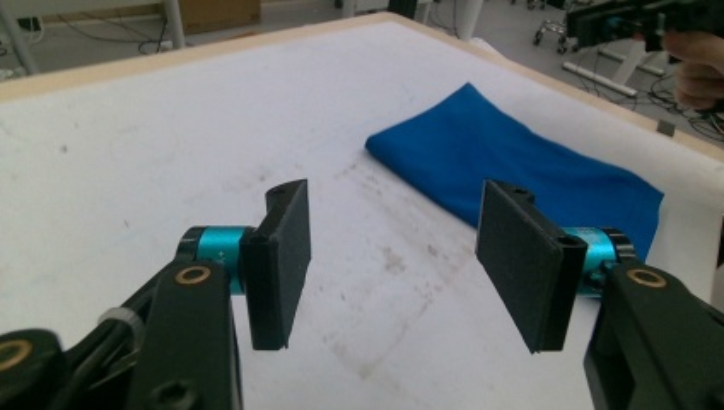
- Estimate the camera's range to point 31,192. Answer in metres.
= 0.243
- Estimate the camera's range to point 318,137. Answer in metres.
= 0.339
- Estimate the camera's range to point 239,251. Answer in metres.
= 0.079
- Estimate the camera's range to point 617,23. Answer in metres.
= 0.296
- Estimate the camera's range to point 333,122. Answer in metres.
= 0.361
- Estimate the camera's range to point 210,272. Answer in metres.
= 0.071
